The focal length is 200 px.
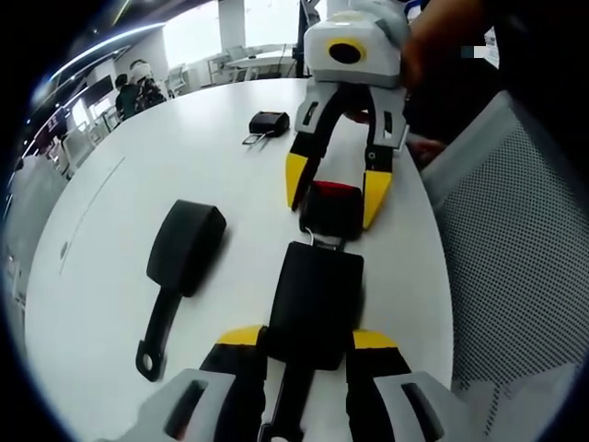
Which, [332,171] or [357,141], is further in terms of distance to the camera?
[357,141]

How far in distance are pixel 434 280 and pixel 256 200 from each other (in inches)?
7.18

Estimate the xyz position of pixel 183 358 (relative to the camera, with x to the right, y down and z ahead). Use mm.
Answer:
(-92, 94, 105)

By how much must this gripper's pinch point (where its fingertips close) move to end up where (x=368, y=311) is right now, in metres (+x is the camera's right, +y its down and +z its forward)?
(0.044, -0.002, 0.014)

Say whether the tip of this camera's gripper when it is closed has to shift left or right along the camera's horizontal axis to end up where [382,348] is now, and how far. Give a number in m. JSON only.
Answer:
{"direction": "right", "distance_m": 0.036}

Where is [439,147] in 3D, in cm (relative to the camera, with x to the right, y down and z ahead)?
(38.6, -24.9, 41.6)

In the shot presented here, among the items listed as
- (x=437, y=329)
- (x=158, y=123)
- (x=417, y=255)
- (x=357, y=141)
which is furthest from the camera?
(x=158, y=123)

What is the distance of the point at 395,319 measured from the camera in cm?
12.5

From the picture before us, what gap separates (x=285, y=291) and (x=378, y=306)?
7.2 centimetres

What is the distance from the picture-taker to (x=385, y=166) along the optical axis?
0.139 meters

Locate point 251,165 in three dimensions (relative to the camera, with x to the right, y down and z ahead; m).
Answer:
(-0.062, -0.082, 0.213)

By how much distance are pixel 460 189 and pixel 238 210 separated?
0.801ft

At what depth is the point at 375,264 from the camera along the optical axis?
0.489 feet

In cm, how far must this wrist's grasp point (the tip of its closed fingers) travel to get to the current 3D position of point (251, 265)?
6.5

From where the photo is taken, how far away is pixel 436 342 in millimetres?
112

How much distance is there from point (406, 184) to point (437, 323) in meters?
0.154

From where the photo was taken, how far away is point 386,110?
0.130 m

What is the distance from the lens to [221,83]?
281.8cm

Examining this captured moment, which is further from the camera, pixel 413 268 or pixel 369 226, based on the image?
pixel 369 226

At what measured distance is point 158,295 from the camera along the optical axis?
12.2 centimetres

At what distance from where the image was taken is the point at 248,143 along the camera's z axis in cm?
22.9

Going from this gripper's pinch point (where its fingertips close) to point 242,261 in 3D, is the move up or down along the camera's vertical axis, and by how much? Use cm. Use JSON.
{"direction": "up", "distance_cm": 3.8}

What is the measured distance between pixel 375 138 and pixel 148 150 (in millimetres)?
394

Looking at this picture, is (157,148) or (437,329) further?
(157,148)

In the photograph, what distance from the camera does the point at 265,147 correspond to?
9.16 inches

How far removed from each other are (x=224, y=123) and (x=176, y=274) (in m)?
0.285

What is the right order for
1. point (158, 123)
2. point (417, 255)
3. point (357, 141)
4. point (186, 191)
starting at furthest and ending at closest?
point (158, 123)
point (357, 141)
point (186, 191)
point (417, 255)
